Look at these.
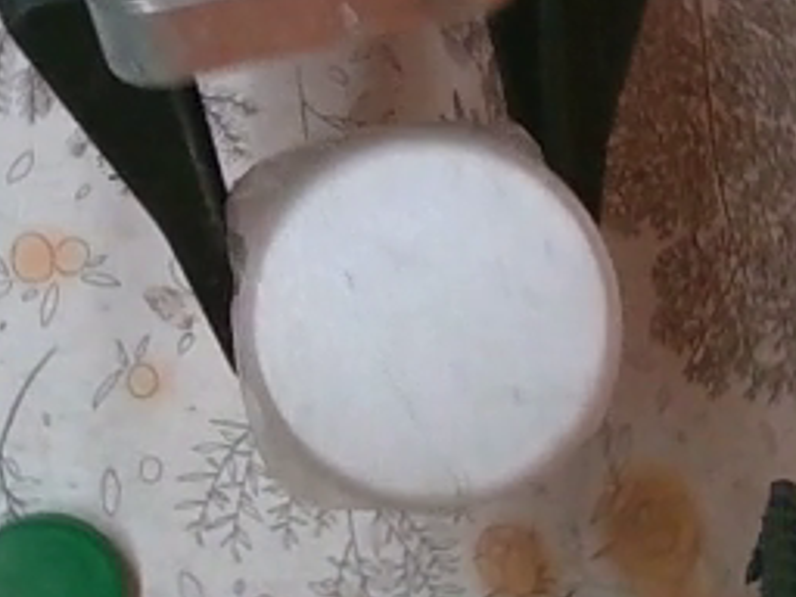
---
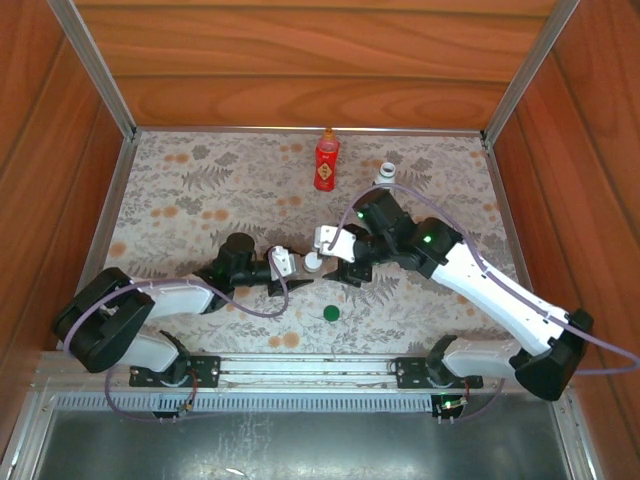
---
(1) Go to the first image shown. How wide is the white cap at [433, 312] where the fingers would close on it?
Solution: 3.8 cm
